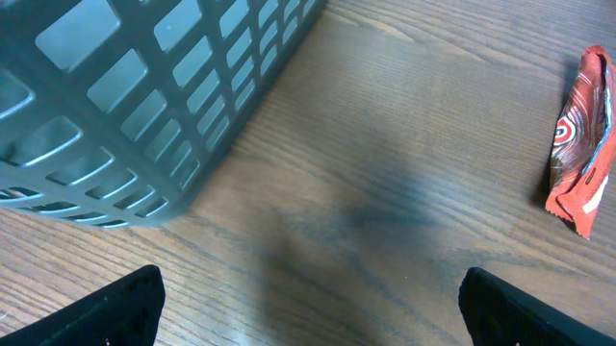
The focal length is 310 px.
What is the separation between the fingertips and the reddish-brown packet?
(A) 268 millimetres
(B) 69 millimetres
(C) 35 millimetres
(D) 136 millimetres
Answer:
A
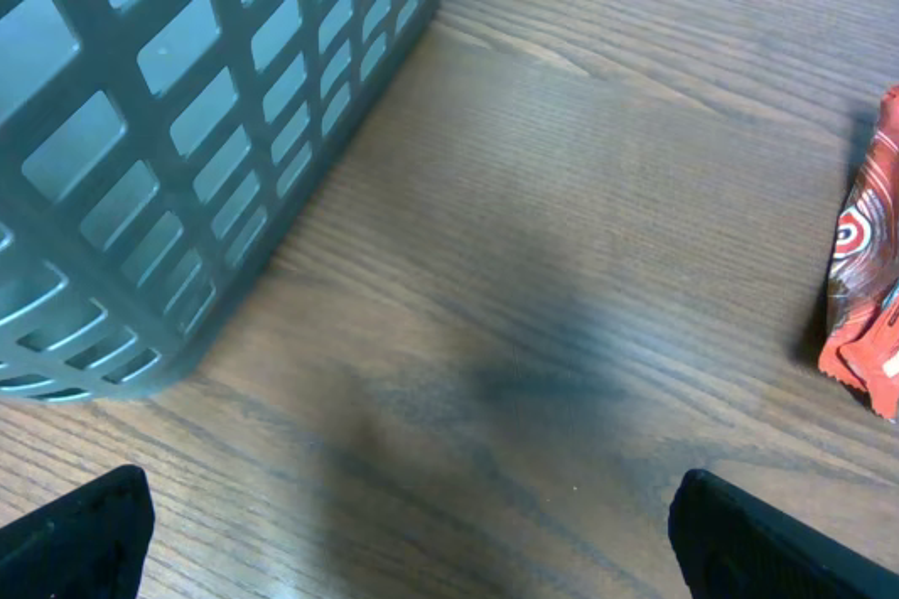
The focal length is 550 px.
What is the separation between the fingertips and the red packet?
(A) 266 millimetres
(B) 564 millimetres
(C) 1197 millimetres
(D) 2537 millimetres
Answer:
A
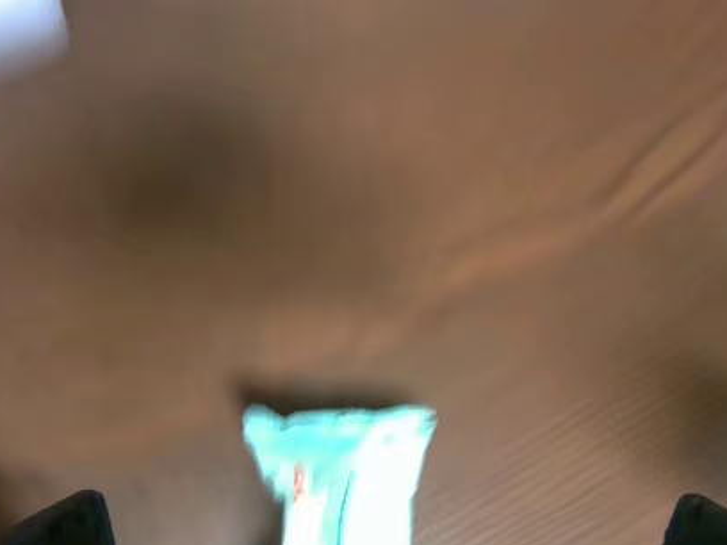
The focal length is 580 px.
What is the separation between the fingertips and the teal packet?
(A) 141 millimetres
(B) 246 millimetres
Answer:
A
